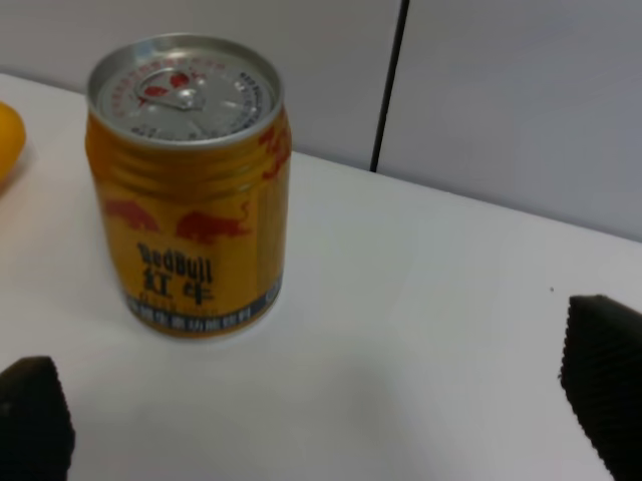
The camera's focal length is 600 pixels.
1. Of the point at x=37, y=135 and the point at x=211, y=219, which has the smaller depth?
point at x=211, y=219
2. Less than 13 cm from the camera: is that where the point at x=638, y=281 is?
No
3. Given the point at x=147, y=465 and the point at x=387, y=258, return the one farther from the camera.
point at x=387, y=258
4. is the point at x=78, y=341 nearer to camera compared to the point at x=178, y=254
No
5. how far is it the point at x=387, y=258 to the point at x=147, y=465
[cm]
13.6
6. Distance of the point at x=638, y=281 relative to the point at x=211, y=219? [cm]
21.0
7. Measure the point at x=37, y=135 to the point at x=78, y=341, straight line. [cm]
13.8
